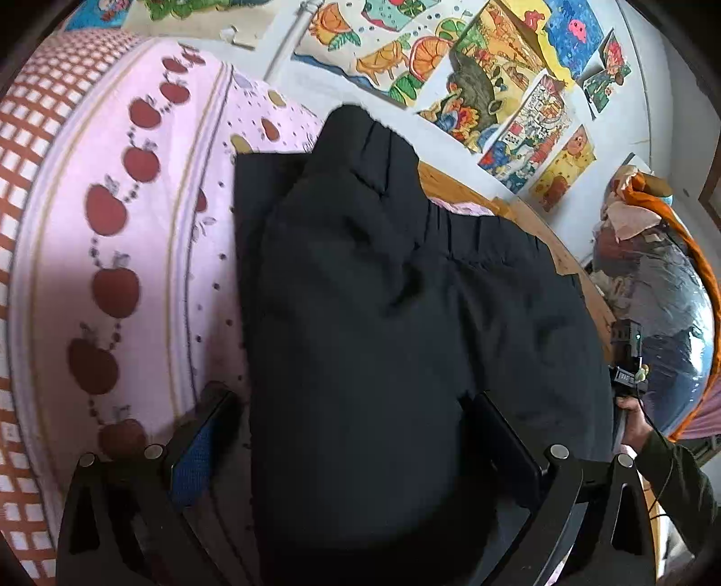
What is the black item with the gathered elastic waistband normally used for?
It is normally worn as clothing on the lower body.

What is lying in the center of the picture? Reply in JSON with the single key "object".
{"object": "black shorts or pants"}

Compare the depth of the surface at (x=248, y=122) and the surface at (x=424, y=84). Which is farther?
The surface at (x=424, y=84).

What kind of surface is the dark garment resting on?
It is resting on a pink sheet printed with apples.

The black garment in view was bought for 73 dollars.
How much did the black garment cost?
73 dollars

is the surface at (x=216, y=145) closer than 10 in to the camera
Yes.

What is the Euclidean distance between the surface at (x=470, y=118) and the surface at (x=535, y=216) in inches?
Roughly 14.6 in.

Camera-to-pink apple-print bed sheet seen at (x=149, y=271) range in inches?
Roughly 2.7 in.

